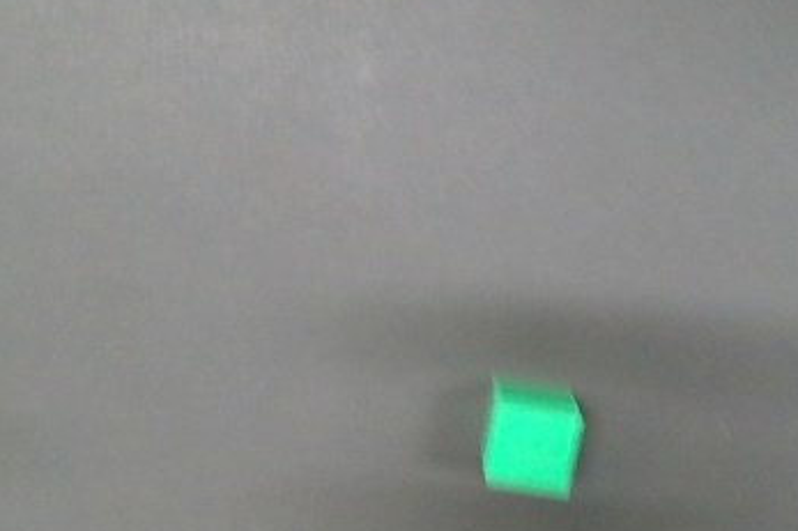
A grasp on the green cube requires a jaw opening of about 3.8 cm.
